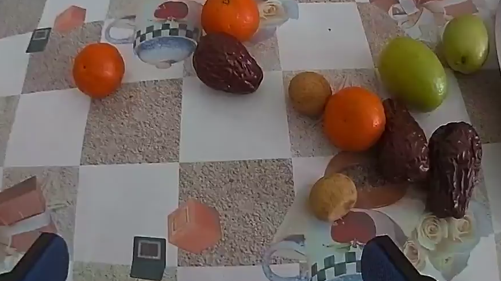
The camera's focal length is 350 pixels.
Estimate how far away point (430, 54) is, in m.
0.180
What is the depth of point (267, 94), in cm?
22.1
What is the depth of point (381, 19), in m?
0.234
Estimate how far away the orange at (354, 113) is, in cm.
18.8
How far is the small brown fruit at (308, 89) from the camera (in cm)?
20.8
